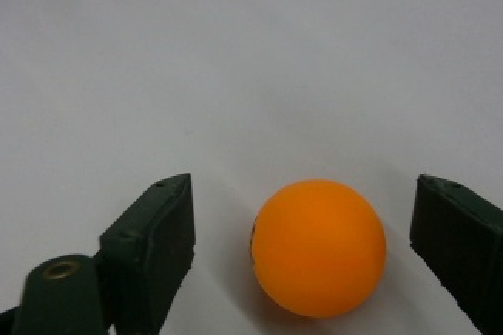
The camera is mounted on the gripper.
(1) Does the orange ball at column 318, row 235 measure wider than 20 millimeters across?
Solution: Yes.
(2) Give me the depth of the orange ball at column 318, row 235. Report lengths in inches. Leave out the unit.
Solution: 3.3
